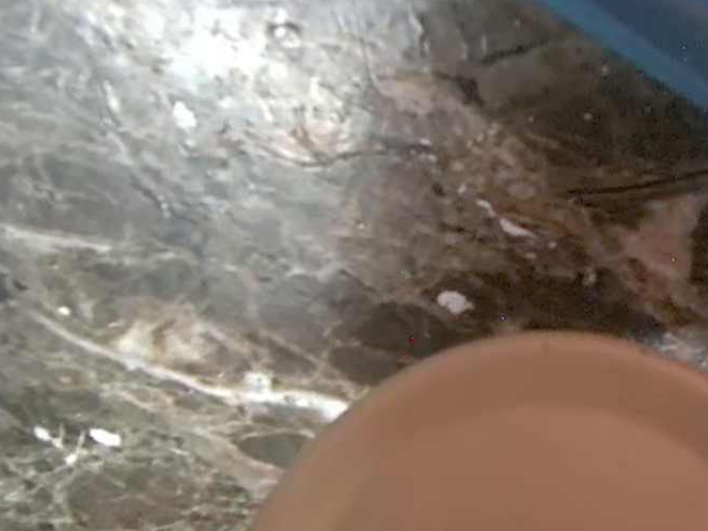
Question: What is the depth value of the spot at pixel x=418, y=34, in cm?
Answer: Approx. 10.0 centimeters

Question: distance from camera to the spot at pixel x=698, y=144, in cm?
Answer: Approx. 9.6 centimeters

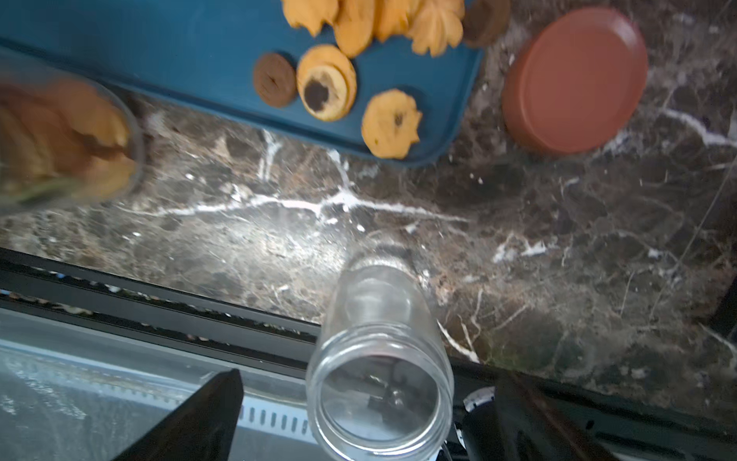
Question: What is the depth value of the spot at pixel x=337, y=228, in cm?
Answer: Approx. 21.9 centimeters

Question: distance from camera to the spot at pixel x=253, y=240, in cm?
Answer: Approx. 22.3 centimeters

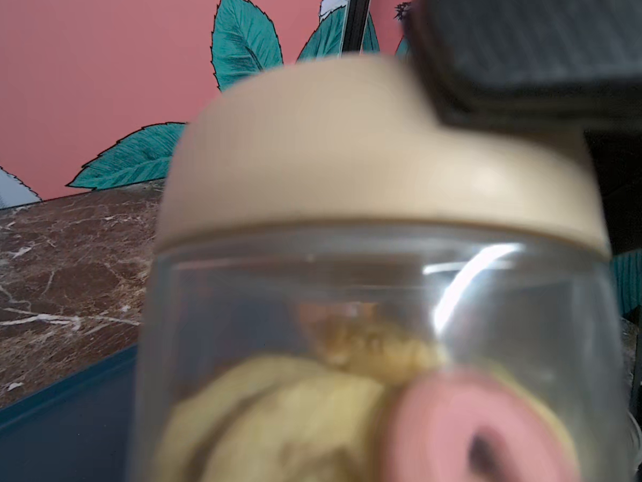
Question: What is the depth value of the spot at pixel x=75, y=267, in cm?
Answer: Approx. 44.6 centimeters

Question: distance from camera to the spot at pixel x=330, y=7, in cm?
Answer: Approx. 76.8 centimeters

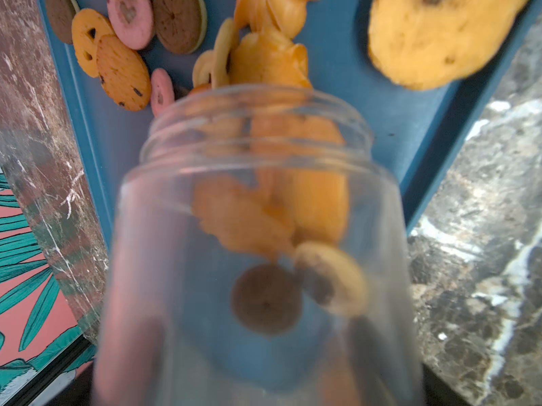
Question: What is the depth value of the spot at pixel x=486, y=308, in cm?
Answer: Approx. 13.3 centimeters

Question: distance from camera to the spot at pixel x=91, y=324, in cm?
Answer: Approx. 51.9 centimeters

